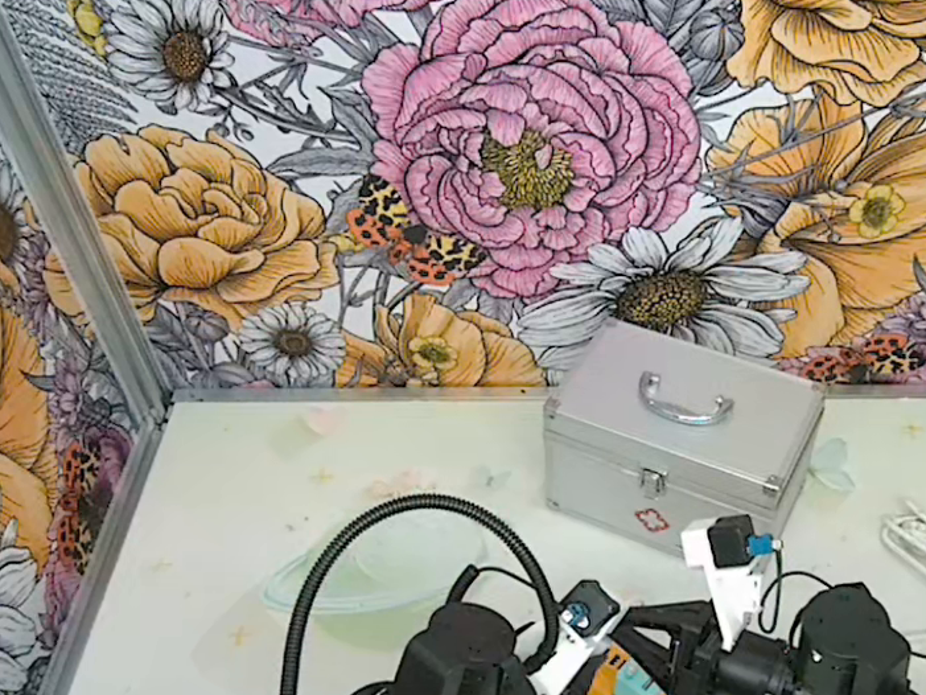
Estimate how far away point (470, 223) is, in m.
1.088
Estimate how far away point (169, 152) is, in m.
1.026
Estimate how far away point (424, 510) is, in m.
0.644
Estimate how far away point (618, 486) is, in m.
1.016
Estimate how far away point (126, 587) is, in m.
1.068
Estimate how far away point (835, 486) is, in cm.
115.3
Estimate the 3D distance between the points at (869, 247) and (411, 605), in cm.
63.6
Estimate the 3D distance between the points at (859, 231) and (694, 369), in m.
0.246
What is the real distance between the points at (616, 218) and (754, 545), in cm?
50.2
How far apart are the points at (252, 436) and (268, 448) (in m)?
0.030
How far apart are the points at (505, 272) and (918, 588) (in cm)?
56.9
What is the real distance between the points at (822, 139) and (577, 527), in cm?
47.7
